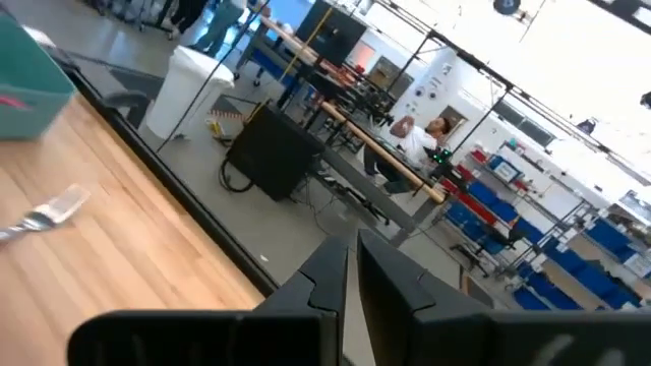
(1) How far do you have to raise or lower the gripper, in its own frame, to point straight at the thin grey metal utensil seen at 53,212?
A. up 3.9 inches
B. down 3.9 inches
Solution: B. down 3.9 inches
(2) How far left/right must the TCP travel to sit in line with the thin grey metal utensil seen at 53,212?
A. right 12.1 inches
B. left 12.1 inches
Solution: B. left 12.1 inches
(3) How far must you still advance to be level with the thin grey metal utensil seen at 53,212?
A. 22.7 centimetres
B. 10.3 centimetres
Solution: A. 22.7 centimetres
